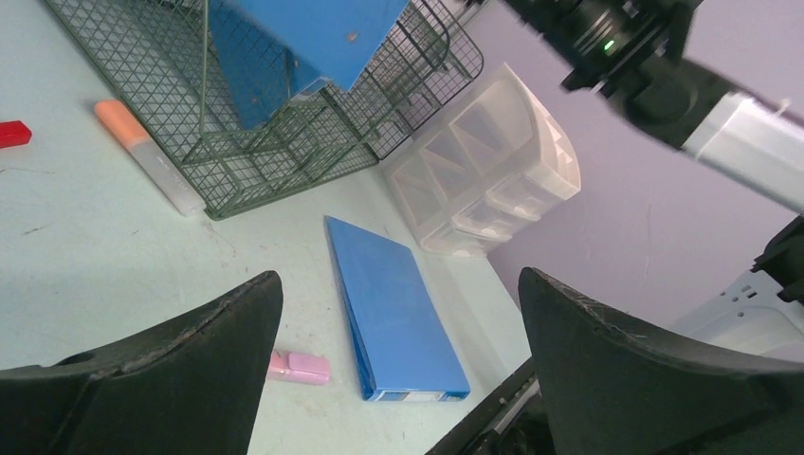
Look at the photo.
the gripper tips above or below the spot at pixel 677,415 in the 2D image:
above
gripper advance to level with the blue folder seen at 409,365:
3.3in
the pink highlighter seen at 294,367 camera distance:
12.8in
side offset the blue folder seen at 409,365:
right: 0.3in
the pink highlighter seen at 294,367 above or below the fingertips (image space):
below
